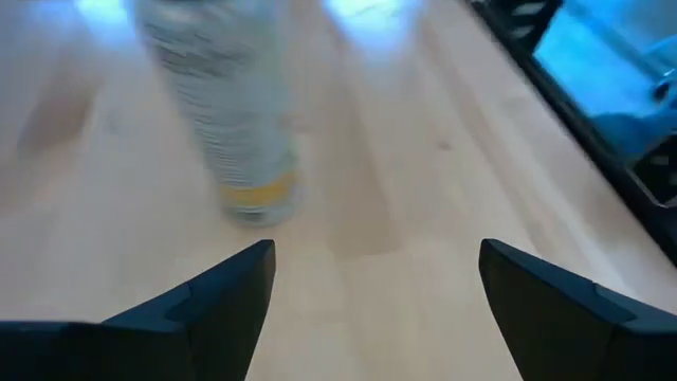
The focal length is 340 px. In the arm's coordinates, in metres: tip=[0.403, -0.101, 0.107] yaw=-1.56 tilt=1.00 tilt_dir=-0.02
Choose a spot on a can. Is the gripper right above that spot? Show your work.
Can: pixel (209, 37)
Going straight down, the gripper lands at: (349, 344)
Error right in the image ~ -0.061 m
Error up in the image ~ 0.072 m
Image right, in the arm's axes = (cos(yaw), sin(yaw)) = (cos(-1.56), sin(-1.56)) = (0.011, -1.000)
Image up, in the arm's axes = (-sin(yaw), cos(yaw)) = (1.000, 0.011)
Move = error right * image right + error up * image up = -0.061 * (0.011, -1.000) + 0.072 * (1.000, 0.011) = (0.071, 0.062) m
New position = tip + move = (0.403, -0.101) + (0.071, 0.062) = (0.474, -0.039) m
Distance to move = sqrt(0.071**2 + 0.062**2) = 0.094 m
Lined up (within 0.02 m)? 0.094 >= 0.02, so no
